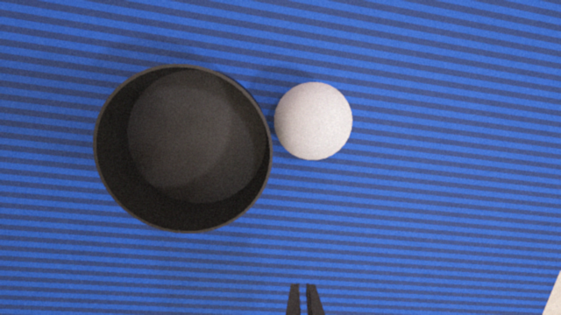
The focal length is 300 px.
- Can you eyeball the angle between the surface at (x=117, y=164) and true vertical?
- 0°
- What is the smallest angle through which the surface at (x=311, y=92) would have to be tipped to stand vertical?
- 36°
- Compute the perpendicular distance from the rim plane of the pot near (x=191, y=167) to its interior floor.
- 1.9 in
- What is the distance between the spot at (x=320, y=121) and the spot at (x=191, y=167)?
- 4.6 in
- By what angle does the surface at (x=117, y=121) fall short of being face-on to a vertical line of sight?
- 90°
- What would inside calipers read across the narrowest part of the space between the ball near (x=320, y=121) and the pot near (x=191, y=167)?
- 0.2 in
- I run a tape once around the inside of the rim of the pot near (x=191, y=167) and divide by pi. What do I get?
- 4.3 in
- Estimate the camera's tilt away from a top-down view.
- 15°
